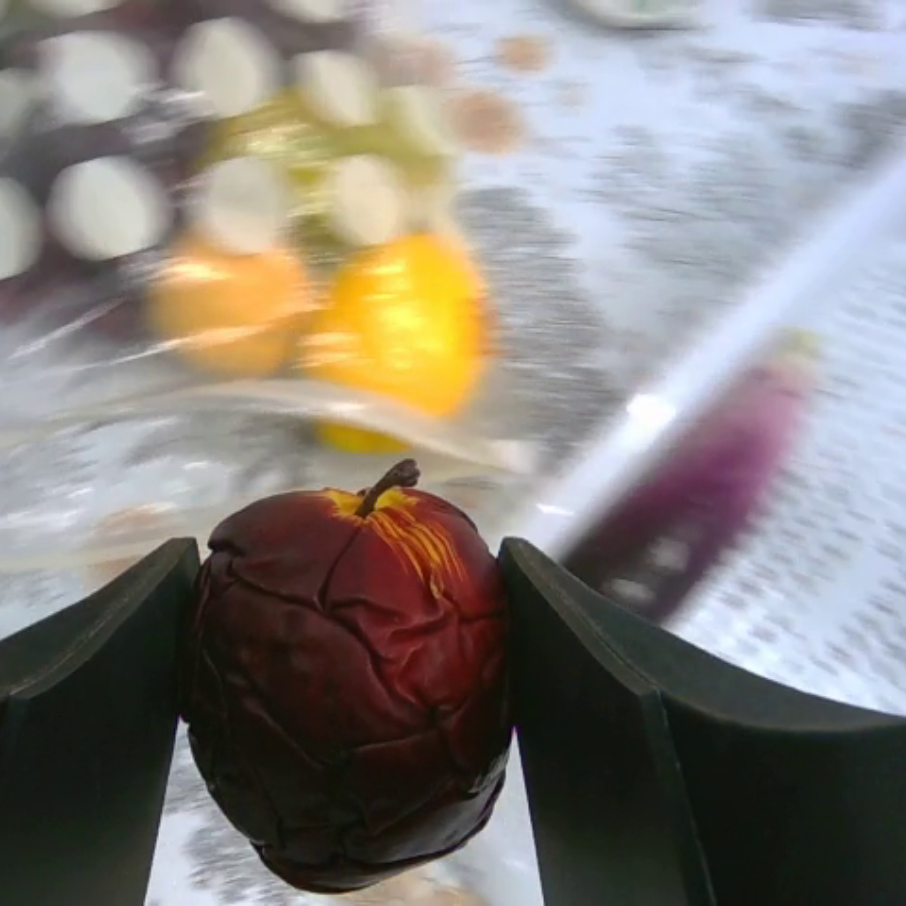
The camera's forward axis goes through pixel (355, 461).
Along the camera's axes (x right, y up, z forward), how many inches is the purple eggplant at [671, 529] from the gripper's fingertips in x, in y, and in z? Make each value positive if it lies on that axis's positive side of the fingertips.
[5.2, -0.4, 6.2]
